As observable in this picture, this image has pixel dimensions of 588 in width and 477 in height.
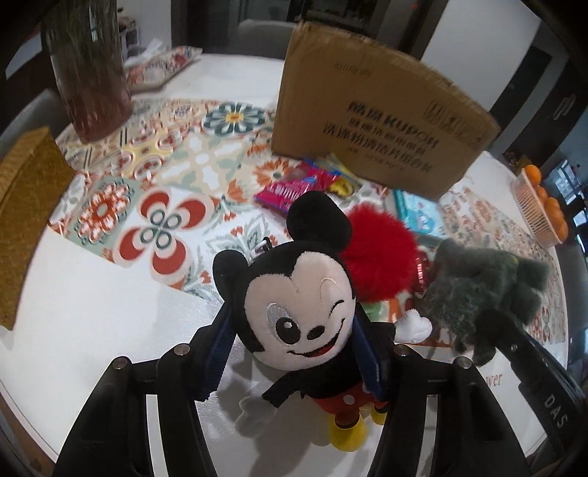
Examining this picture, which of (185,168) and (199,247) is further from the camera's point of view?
(185,168)

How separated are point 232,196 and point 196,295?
0.106 meters

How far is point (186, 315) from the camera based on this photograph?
16.4cm

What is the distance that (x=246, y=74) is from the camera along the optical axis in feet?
1.193

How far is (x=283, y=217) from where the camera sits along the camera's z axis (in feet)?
0.713

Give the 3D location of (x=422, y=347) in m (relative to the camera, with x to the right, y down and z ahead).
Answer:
(0.130, 0.097, 0.181)

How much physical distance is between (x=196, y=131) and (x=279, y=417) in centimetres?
33.5

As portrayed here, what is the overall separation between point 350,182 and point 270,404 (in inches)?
8.14

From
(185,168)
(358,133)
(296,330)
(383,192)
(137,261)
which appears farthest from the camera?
(383,192)

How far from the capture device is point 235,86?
33.1 centimetres

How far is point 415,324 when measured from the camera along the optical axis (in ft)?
0.348

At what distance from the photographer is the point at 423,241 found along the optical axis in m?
0.222

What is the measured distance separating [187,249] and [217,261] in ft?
0.317

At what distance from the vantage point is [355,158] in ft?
0.759

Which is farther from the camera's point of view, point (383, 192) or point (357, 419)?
point (383, 192)

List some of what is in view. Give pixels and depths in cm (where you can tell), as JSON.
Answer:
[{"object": "Mickey Mouse plush", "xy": [301, 312], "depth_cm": 8.6}, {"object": "woven yellow basket", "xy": [26, 220]}]

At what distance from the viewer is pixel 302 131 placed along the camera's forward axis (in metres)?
0.213

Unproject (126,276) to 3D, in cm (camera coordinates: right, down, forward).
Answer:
(-15.0, 2.4, 16.5)
